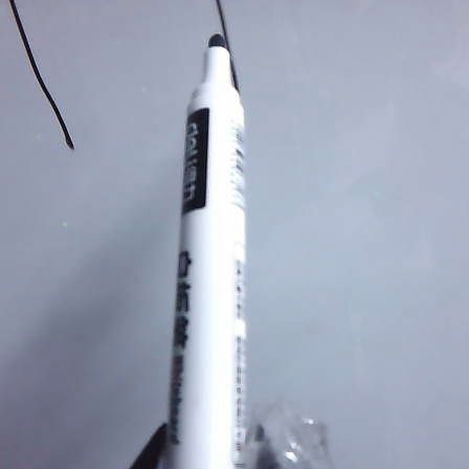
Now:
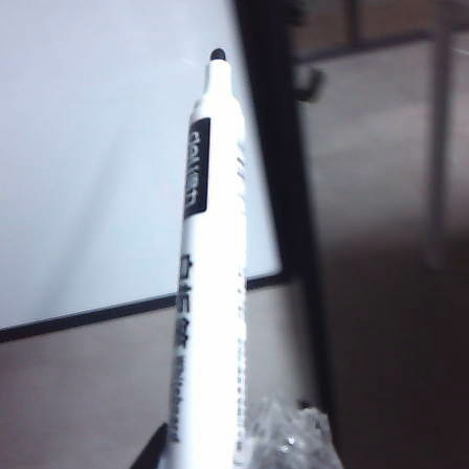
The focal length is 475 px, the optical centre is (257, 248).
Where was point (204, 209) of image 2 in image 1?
moved
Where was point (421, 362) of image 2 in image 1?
out of view
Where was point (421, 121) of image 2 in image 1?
out of view
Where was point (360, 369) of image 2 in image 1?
out of view
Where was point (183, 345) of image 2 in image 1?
on the gripper
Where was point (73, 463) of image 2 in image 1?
out of view
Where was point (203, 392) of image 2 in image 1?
moved
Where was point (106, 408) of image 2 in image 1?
out of view
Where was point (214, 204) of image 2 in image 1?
moved
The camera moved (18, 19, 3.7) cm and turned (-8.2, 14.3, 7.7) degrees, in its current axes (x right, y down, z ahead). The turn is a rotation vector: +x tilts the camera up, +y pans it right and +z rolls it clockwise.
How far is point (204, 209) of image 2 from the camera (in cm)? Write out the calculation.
Same point in image 1: it moved, so can't triangulate
Estimated depth ≈ 9.9 cm
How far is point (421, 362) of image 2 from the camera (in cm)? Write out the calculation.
Same point in image 1: out of view, so can't triangulate
Estimated depth ≈ 118.9 cm
